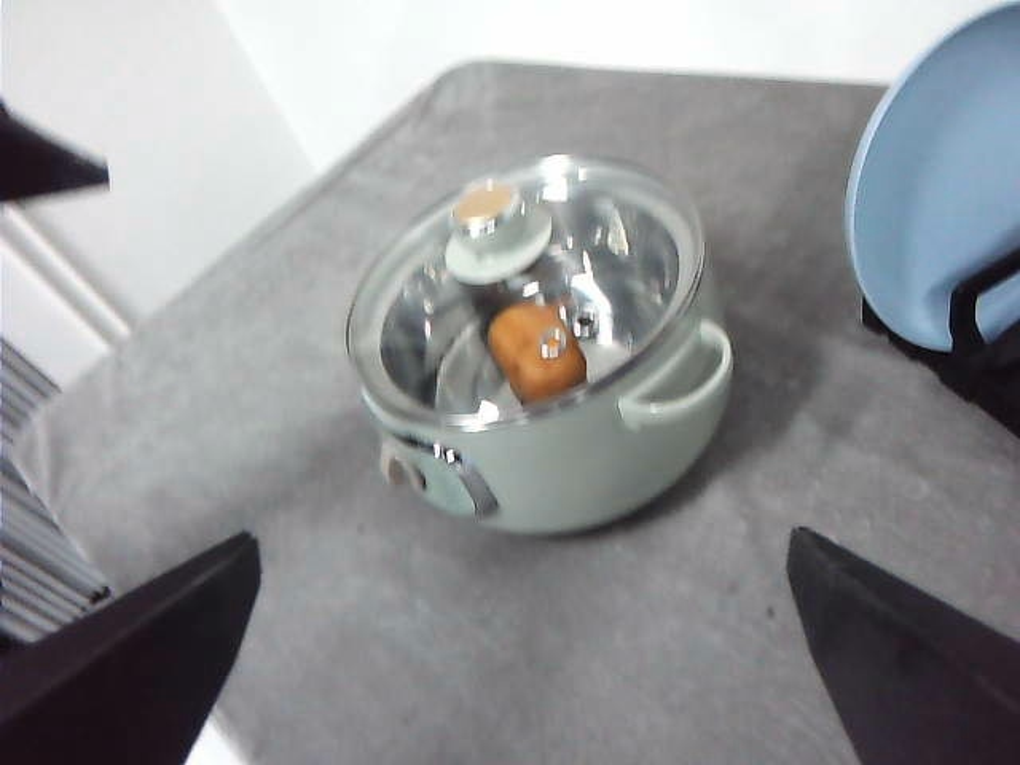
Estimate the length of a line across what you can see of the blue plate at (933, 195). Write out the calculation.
Actual size ≈ 17.4 cm
Opposite edges: (932, 51), (932, 348)
Size in pixels = 348 − 51 = 297 px
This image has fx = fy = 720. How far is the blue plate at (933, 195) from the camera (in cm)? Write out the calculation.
Distance = focal length × actual size / size in pixels = 720 × 17.4 / 297 = 42.2 cm
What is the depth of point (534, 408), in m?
0.391
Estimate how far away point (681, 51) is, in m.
0.833
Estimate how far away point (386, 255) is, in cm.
51.5
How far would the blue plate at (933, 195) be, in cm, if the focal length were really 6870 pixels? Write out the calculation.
Distance = focal length × actual size / size in pixels = 6870 × 17.4 / 297 = 402.5 cm
